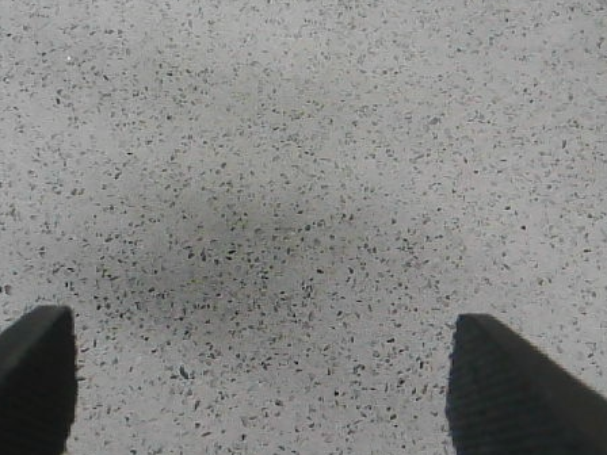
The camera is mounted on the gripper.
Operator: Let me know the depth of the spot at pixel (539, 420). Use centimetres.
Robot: Roughly 8.9cm.
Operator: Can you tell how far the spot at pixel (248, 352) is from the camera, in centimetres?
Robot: The camera is 27.9cm from the spot at pixel (248, 352).
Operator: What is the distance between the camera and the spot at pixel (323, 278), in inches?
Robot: It's 11.5in away.
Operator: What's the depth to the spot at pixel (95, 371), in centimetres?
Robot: I'd estimate 27.0cm.
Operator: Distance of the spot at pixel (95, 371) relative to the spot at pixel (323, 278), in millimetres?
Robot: Just about 102mm.
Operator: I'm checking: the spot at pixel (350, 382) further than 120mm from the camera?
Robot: Yes.
